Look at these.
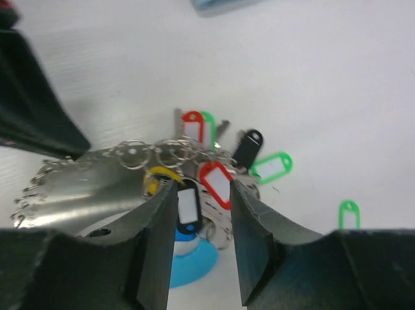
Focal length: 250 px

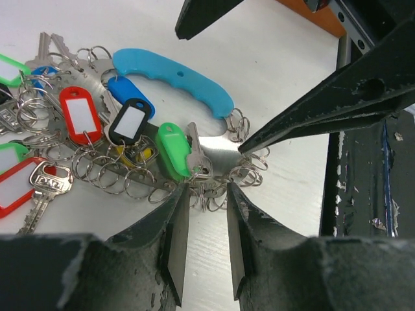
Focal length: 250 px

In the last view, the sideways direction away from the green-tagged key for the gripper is right.
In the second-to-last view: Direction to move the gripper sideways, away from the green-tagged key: left.
